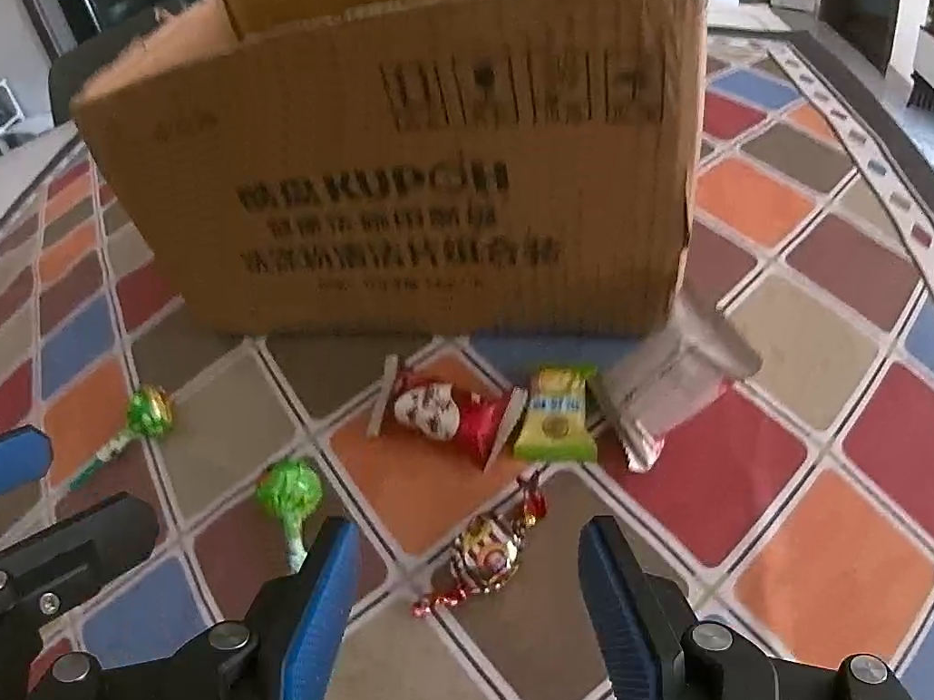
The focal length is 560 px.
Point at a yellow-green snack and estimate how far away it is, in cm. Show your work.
Location: (553, 427)
Endpoints: (555, 366), (555, 461)
Size in the image = 461 - 366 = 95 px
Physical size ≈ 3.5 cm
Distance from the camera = focal length · physical size / size in the image = 560 · 3.5 / 95 = 20.6 cm
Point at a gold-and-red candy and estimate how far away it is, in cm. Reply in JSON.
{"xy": [488, 549], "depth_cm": 17.2}
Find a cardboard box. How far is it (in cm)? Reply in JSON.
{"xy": [448, 132], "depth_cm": 16.0}
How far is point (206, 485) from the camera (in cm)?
22.5
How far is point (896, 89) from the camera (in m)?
1.734
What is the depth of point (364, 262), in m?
0.215
